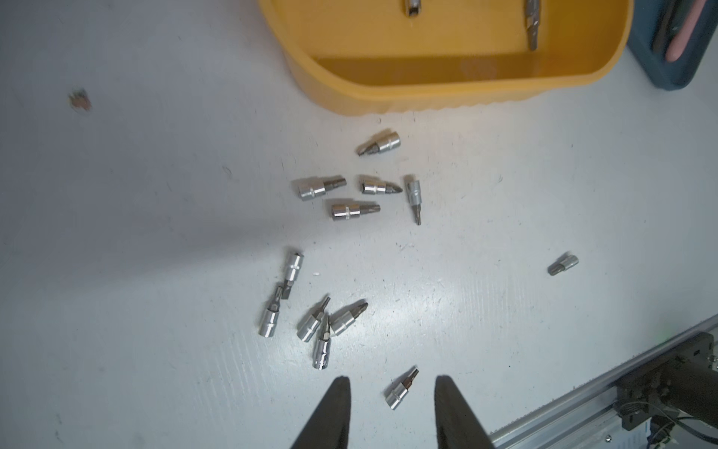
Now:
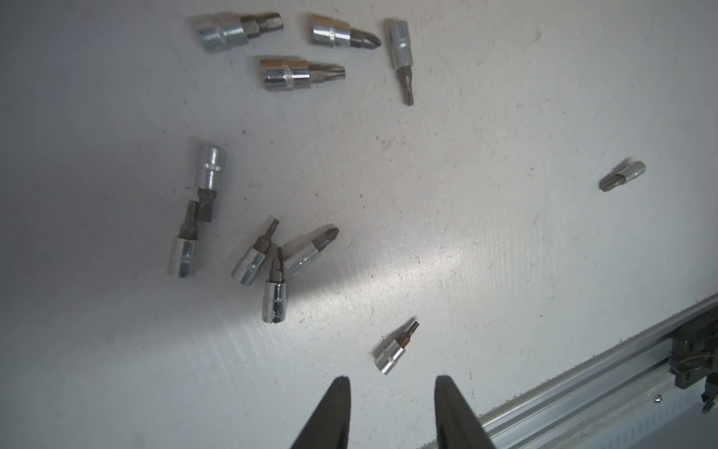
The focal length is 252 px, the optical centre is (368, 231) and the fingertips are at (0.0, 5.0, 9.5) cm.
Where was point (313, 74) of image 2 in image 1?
[361, 211]
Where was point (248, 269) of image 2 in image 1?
[308, 331]
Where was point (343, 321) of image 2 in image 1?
[365, 368]
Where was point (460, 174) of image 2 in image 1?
[449, 265]
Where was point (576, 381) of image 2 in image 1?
[540, 421]
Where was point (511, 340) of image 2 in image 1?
[487, 385]
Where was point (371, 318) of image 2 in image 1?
[384, 366]
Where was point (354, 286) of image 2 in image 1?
[374, 341]
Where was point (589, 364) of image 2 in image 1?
[550, 406]
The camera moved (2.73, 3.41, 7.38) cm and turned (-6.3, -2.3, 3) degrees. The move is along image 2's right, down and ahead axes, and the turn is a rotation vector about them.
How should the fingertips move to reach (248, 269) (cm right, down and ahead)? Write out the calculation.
In image 1: (308, 331)
Lens distortion: small
With the camera's turn undone = (308, 331) rotated by (6.3, 2.3, -3) degrees = (325, 302)
Shift in x = 325 − 248 = 77 px
Pixels from centre = 325 − 368 = -43 px
Depth = (focal length × move right − pixels from centre × move ahead) / shift = (252 × 2.73 − (-43) × 7.38) / 77 = (687.96 − (-317.34)) / 77 = 1005.3 / 77 = 13.1 cm
Right of the camera = (x − centre x) × depth / focal length = (248 − 368) × 13.1 / 252 = -6.2 cm
Down from the camera = (y − centre y) × depth / focal length = (269 − 231) × 13.1 / 252 = 2.0 cm
From the fingertips = (right, down, depth) − fingertips = (-6.2, 2.0, 13.1) − (0.0, 5.0, 9.5) = (-6.2, -3.0, 3.6) cm
Between the fingers? no
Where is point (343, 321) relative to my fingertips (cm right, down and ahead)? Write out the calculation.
In image 1: (365, 368)
Lens distortion: small
With the camera's turn undone = (365, 368) rotated by (6.3, 2.3, -3) degrees = (381, 334)
Shift in x = 381 − 343 = 38 px
Pixels from centre = 381 − 368 = 13 px
Depth = (focal length × move right − pixels from centre × move ahead) / shift = (252 × 2.73 − 13 × 7.38) / 38 = (687.96 − 95.94) / 38 = 592.02 / 38 = 15.6 cm
Right of the camera ≈ -1.6 cm
Down from the camera ≈ 5.2 cm
From the fingertips = (right, down, depth) − fingertips = (-1.6, 5.2, 15.6) − (0.0, 5.0, 9.5) = (-1.6, 0.2, 6.1) cm
Between the fingers? no
